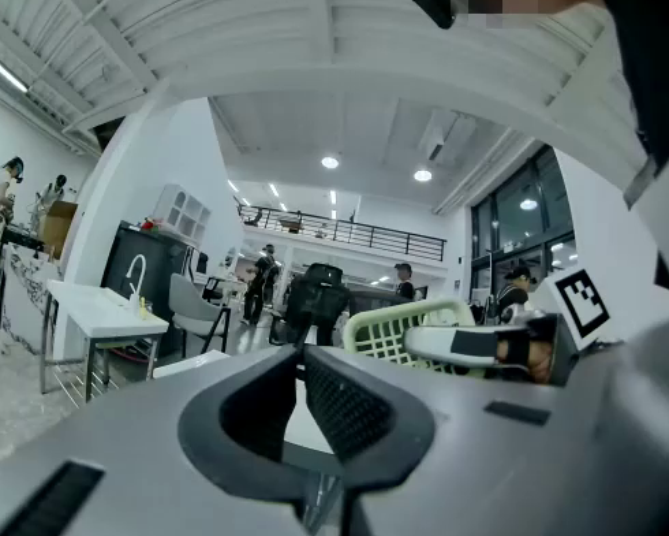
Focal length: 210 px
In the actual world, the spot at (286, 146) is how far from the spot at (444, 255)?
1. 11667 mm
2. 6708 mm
2. 6708 mm

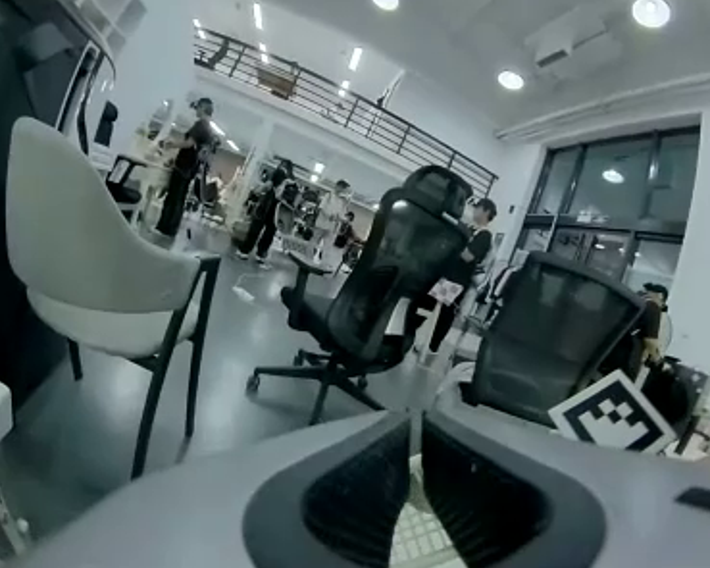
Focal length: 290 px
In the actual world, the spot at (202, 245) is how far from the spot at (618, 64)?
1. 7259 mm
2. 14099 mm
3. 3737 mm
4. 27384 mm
1. 7259 mm

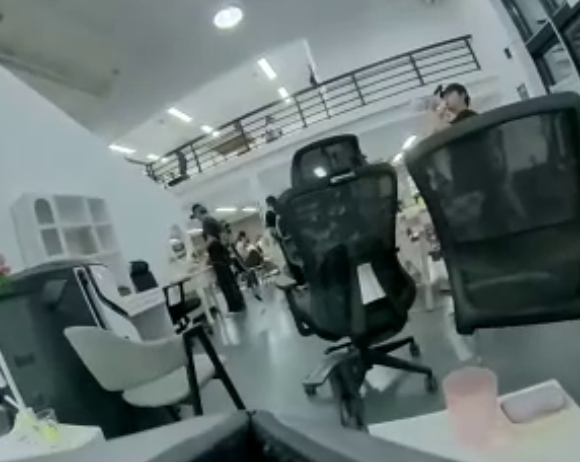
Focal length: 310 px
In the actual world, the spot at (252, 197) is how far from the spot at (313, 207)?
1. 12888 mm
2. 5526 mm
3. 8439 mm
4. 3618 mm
2. 5526 mm

